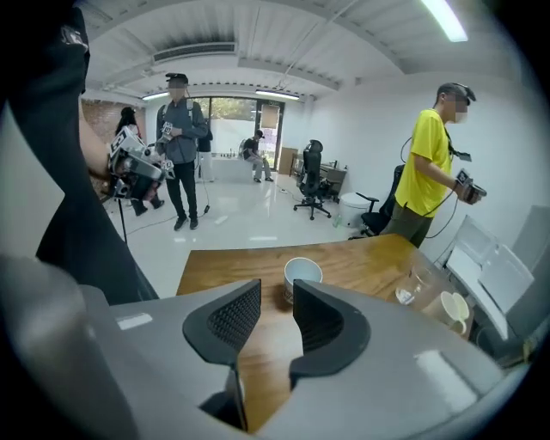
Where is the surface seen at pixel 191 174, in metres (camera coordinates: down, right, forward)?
(-0.452, -0.919, 1.207)

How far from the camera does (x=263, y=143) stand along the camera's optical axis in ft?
14.327

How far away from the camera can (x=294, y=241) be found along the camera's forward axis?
1.560 meters

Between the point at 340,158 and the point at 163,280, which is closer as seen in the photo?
the point at 163,280

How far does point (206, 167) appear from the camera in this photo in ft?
9.607

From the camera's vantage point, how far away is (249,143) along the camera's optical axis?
10.312 ft

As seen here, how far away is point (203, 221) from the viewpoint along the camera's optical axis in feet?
5.456

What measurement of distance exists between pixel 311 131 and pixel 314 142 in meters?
2.839

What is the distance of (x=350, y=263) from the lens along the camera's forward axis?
14.74 inches

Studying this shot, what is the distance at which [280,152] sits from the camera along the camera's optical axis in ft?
14.394

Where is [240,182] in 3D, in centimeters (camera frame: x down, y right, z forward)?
(-88.7, -96.9, 329.9)

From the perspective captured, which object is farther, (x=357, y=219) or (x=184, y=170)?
(x=357, y=219)

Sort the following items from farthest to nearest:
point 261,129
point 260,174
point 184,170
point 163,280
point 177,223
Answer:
point 261,129 > point 260,174 > point 177,223 > point 184,170 > point 163,280

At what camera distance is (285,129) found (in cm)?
414.3

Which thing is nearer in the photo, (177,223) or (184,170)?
(184,170)

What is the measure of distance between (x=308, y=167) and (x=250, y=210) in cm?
113.2

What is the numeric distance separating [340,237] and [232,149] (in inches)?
168.04

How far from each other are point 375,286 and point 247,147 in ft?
12.132

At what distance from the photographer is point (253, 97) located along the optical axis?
348.8 cm

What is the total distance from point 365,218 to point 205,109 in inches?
214.52

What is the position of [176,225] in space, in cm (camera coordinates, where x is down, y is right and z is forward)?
(12.3, -127.9, 140.9)

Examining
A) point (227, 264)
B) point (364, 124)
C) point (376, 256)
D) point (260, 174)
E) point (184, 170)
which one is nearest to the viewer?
point (227, 264)

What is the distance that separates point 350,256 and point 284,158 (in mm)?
4621
